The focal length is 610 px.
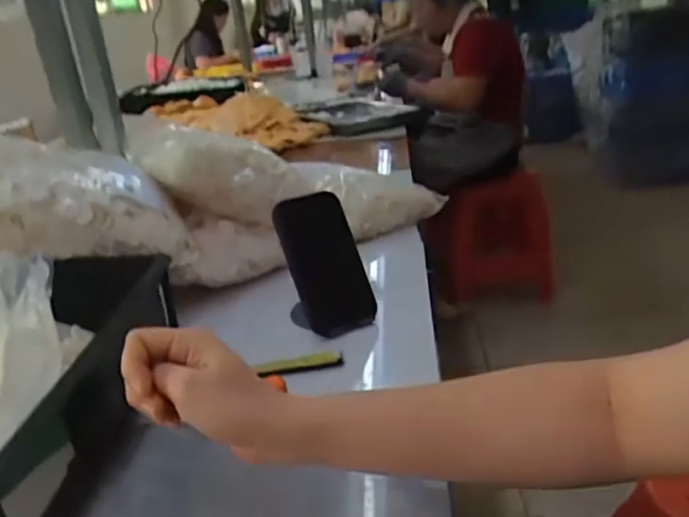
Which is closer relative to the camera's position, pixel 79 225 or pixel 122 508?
pixel 122 508

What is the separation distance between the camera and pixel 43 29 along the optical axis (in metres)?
0.790

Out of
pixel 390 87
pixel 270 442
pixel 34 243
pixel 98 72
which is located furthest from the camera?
pixel 390 87

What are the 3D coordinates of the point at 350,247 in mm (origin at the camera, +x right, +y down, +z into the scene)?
(6, -12, 681)

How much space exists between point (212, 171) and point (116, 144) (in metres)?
0.287

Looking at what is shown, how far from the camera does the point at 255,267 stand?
0.766m

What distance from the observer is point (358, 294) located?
664 millimetres

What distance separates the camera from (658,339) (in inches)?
98.30

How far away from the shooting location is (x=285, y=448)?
1.250 feet

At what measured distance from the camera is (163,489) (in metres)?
0.469

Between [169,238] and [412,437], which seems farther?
[169,238]

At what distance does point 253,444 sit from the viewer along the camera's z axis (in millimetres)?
377

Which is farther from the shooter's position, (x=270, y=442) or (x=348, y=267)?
(x=348, y=267)

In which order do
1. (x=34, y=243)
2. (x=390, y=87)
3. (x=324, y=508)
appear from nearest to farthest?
(x=324, y=508), (x=34, y=243), (x=390, y=87)

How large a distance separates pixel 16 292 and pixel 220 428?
217 millimetres

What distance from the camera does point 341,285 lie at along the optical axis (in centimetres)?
66.4

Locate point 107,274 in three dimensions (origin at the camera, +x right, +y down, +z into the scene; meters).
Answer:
(-0.252, 0.017, 0.651)

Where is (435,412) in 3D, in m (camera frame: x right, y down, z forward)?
(0.060, 0.101, 0.396)

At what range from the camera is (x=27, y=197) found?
60.2 centimetres

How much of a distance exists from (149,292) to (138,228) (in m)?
0.081

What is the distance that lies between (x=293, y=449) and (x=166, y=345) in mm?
106

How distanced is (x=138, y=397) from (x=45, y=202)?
32.3 cm

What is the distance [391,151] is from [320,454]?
1.512 m
